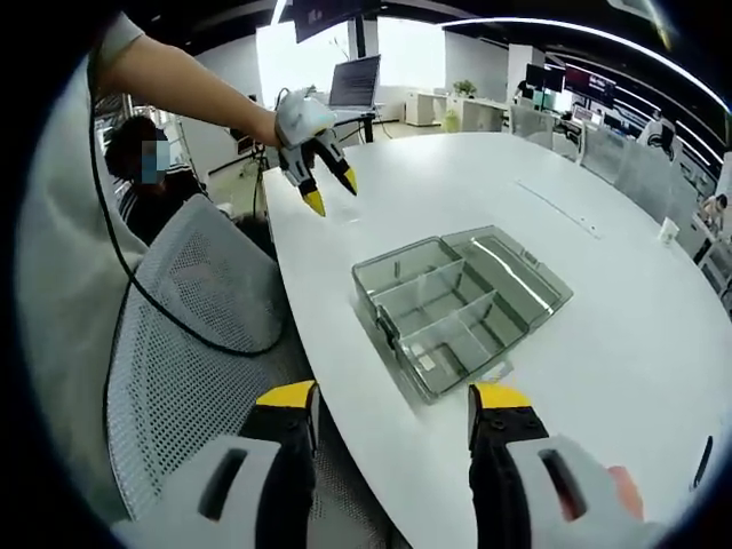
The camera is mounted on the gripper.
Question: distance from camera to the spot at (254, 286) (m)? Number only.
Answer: 0.29

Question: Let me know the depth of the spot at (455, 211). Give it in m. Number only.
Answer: 0.42

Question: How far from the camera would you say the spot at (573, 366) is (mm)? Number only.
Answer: 200

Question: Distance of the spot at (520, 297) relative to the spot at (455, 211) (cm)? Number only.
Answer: 23

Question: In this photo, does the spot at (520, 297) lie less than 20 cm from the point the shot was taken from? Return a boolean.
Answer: false

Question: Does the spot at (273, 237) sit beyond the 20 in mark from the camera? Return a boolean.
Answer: false

